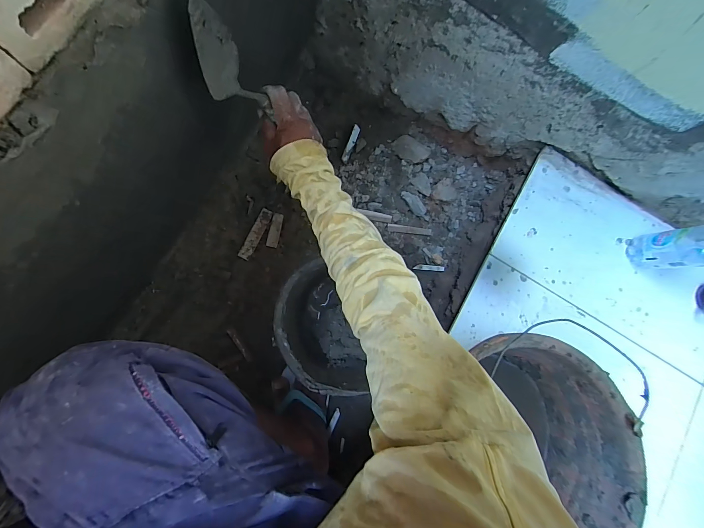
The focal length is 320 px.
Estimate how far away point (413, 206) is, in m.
0.71
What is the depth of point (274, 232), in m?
0.69
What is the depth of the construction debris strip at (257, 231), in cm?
68.1
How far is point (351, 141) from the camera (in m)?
0.71
